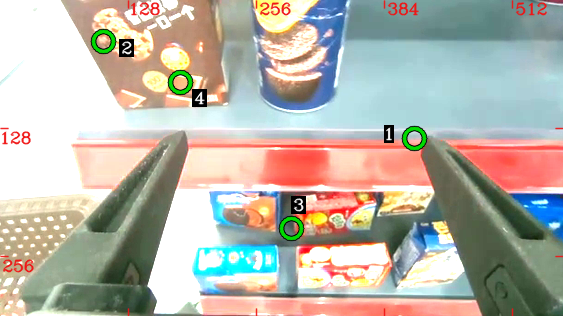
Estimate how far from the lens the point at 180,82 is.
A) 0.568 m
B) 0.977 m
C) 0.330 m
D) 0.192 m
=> D
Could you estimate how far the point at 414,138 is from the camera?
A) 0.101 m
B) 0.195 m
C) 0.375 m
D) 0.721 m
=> B
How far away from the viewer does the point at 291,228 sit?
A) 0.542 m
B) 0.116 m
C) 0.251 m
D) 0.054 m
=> A
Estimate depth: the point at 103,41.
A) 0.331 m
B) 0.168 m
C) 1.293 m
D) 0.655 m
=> B
